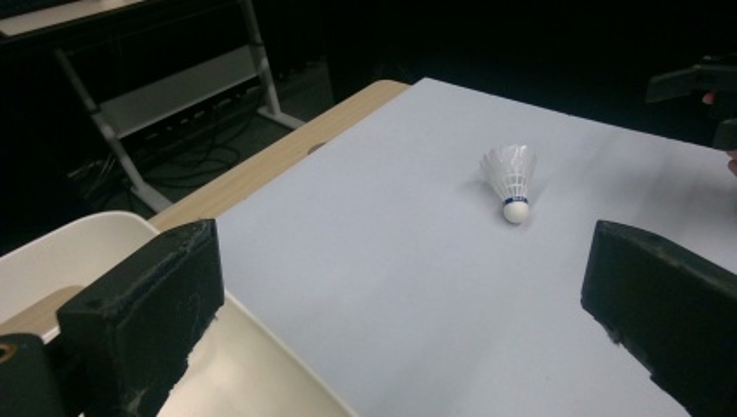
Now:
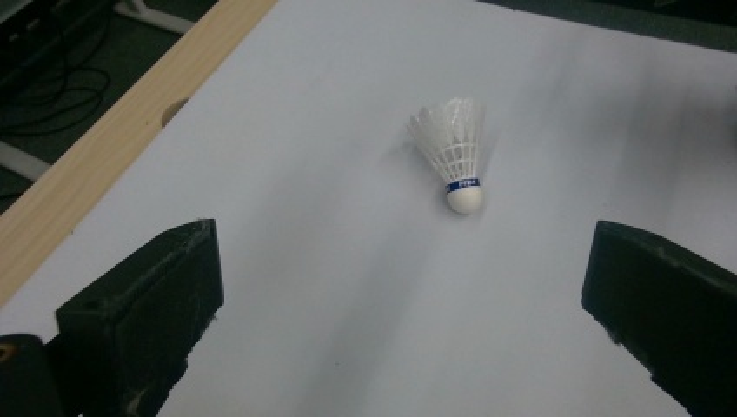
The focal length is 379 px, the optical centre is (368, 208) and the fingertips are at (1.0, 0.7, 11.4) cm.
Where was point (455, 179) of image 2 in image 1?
[510, 196]
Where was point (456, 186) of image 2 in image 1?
[510, 201]
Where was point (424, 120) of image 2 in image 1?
[493, 157]
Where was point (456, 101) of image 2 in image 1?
[516, 146]
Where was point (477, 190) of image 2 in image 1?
[525, 206]
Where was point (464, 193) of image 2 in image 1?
[516, 206]
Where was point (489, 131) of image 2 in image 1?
[540, 180]
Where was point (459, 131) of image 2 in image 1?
[516, 165]
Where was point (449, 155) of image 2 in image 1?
[507, 181]
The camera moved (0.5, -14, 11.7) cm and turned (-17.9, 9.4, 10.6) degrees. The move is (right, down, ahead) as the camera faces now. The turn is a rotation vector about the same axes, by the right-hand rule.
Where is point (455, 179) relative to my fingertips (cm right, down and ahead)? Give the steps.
Same point in image 1: (510, 196)
Lens distortion: small
With the camera's turn undone = (510, 196) rotated by (17.9, -9.4, -10.6) degrees = (434, 55)
Parallax in y = 55 - 179 = -124 px
Pixels from centre = 55 - 208 = -153 px
Depth = (focal length * move down - pixels from centre * move ahead) / parallax = (379 * (-14) - (-153) * 11.7) / (-124) = (-5306 - (-1790.1)) / (-124) = -3515.9 / (-124) = 28.4 cm
Right of the camera = (x - centre x) * depth / focal length = (455 - 368) * 28.4 / 379 = 6.5 cm
Down from the camera = (y - centre y) * depth / focal length = (179 - 208) * 28.4 / 379 = -2.2 cm
Offset = (right, down, depth) - fingertips = (6.5, -2.2, 28.4) - (1.0, 0.7, 11.4) = (5.5, -2.9, 17.0) cm
Would the fingertips close on that exact spot? no
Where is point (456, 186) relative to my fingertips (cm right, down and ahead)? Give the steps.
Same point in image 1: (510, 201)
Lens distortion: small
With the camera's turn undone = (510, 201) rotated by (17.9, -9.4, -10.6) degrees = (434, 60)
Parallax in y = 60 - 186 = -126 px
Pixels from centre = 60 - 208 = -148 px
Depth = (focal length * move down - pixels from centre * move ahead) / parallax = (379 * (-14) - (-148) * 11.7) / (-126) = (-5306 - (-1731.6)) / (-126) = -3574.4 / (-126) = 28.4 cm
Right of the camera = (x - centre x) * depth / focal length = (456 - 368) * 28.4 / 379 = 6.6 cm
Down from the camera = (y - centre y) * depth / focal length = (186 - 208) * 28.4 / 379 = -1.6 cm
Offset = (right, down, depth) - fingertips = (6.6, -1.6, 28.4) - (1.0, 0.7, 11.4) = (5.6, -2.3, 17.0) cm
Would the fingertips close on that exact spot? no
